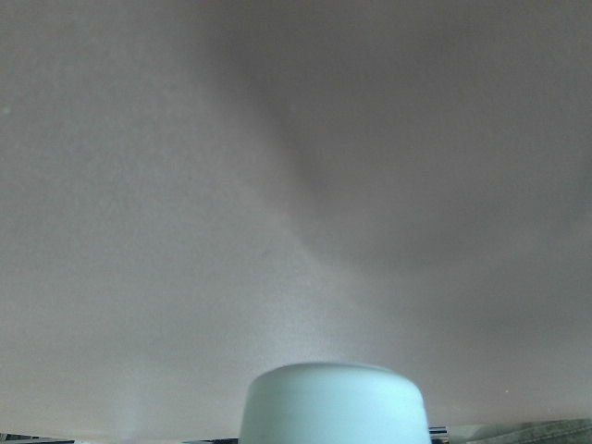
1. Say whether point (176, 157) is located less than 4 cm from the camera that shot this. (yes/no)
no
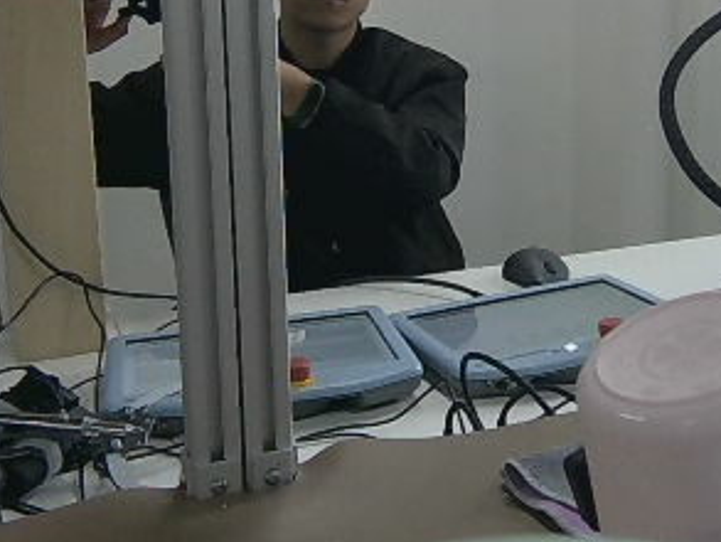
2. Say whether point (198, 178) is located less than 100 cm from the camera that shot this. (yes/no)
yes
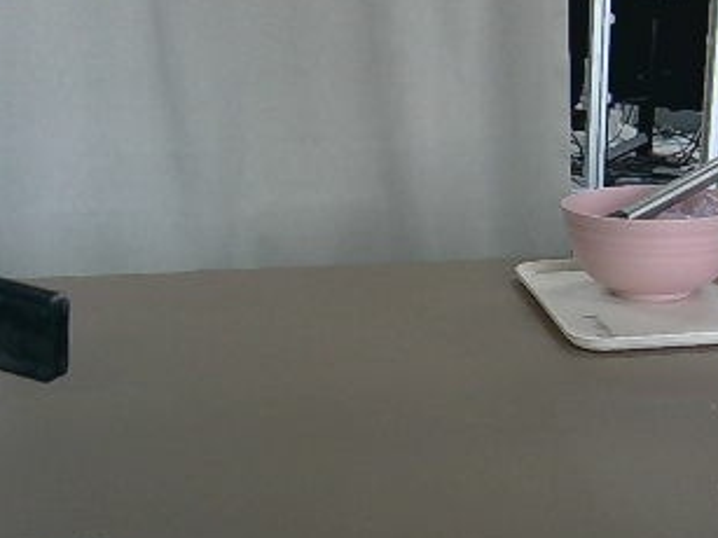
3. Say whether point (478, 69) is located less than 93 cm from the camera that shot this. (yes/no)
no
